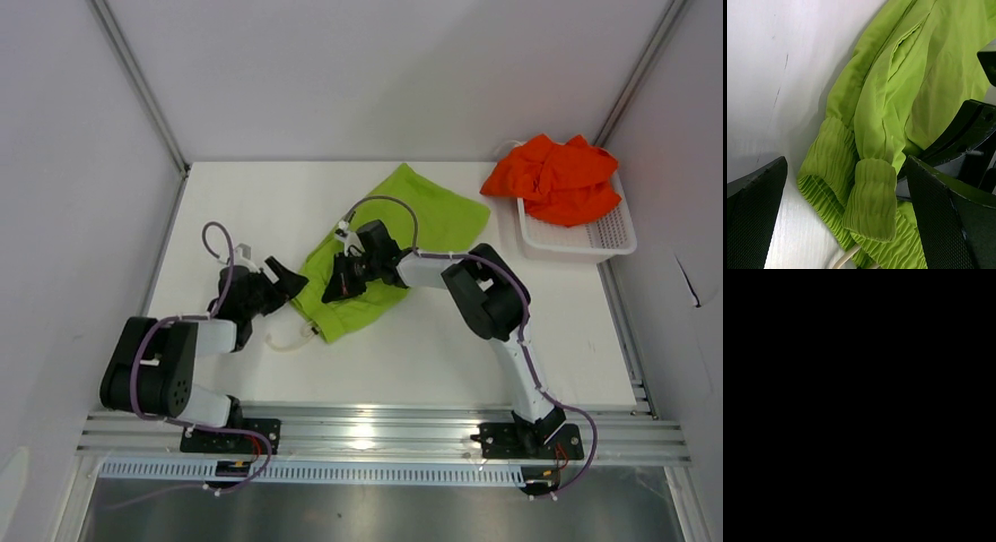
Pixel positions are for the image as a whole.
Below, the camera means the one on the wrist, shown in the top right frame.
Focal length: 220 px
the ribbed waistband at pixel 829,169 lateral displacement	1 centimeter to the left
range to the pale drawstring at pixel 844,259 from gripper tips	9 centimeters
